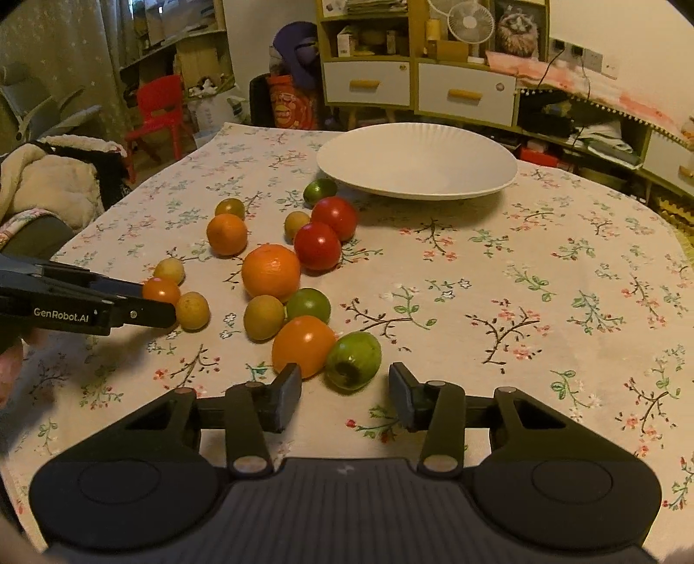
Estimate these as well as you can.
Operator: Give me the range from the camera to the point at (x=421, y=369). A rough figure will do.
Robot: About 17 centimetres.
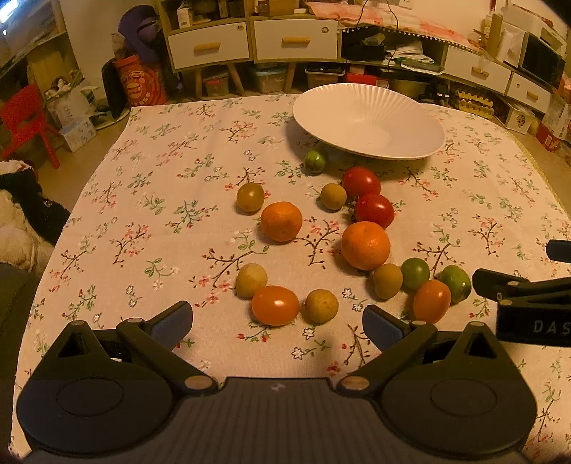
Operator: Give me the range from the camera to the point at (x=429, y=291). A rough figure will do.
Robot: About 18 centimetres.
